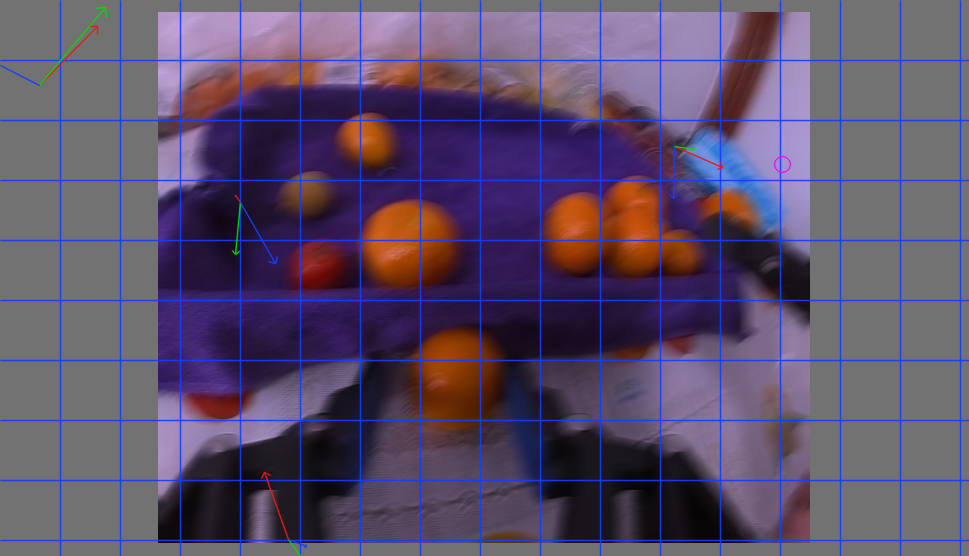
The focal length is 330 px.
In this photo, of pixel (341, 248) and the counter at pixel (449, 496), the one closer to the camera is the counter at pixel (449, 496).
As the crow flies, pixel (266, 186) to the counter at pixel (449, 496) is 188mm.
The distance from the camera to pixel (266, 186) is 161mm.
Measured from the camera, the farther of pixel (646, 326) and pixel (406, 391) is pixel (646, 326).
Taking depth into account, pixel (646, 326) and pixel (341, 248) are 160mm apart.
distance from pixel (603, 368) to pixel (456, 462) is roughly 86mm
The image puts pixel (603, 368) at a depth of 155mm.
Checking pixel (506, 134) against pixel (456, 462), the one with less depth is pixel (456, 462).
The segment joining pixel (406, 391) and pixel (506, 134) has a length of 234mm.
